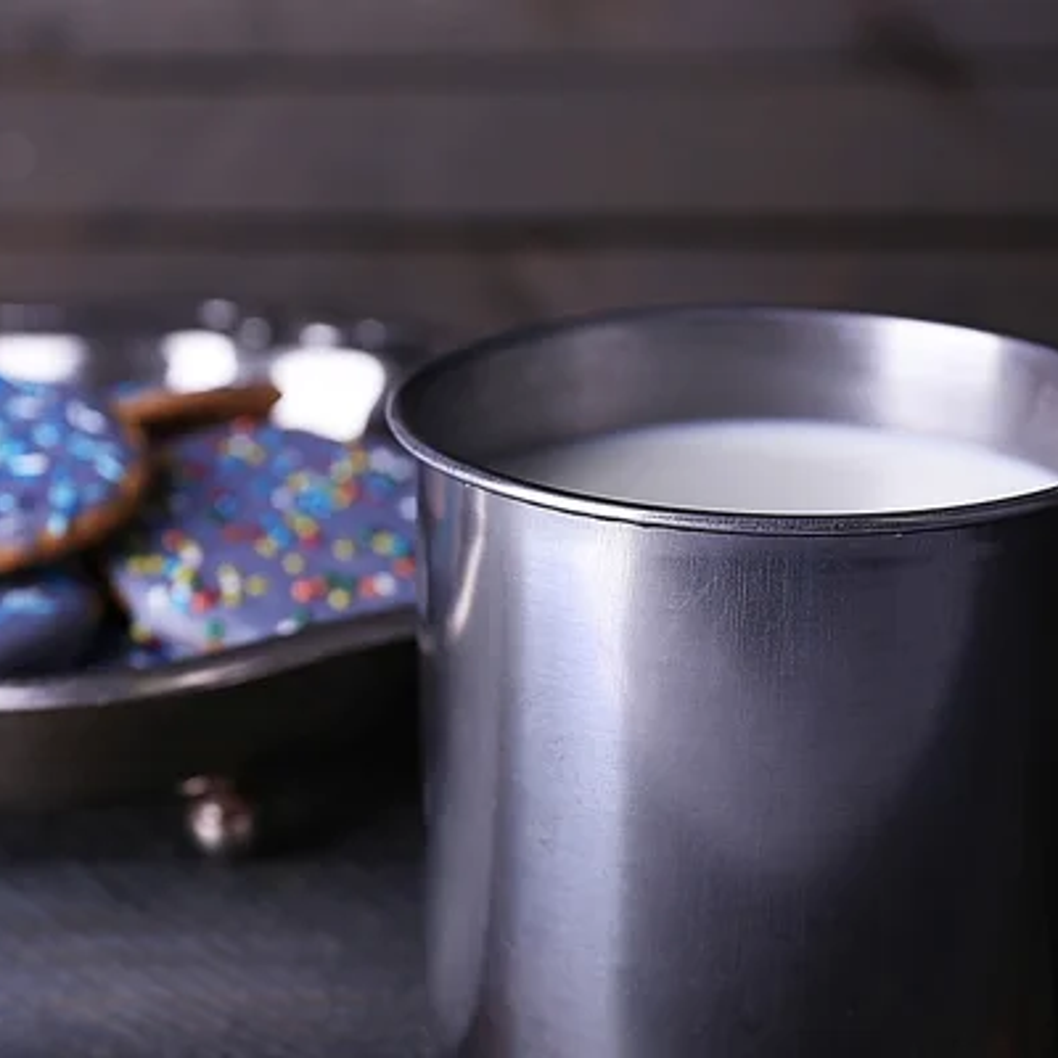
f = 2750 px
**Looking from the camera, how much further away is the glazed cookie at <268, 538> than pixel <1046, 456>, in centimetres?**
12.2

**Pixel <321, 845> vs pixel <450, 789>: is the first one farther from the camera? True or false?**
True.

**Checking: how far is the mug rim at <757, 519> from my camera right now, in centimetres?**
29.8

**What's the depth of pixel <964, 432> in this frame, in centimetres?**
36.4

**How much distance lies between pixel <1046, 456> and the mug rim at <757, 519>, point to point, in centimetres?**
7.0

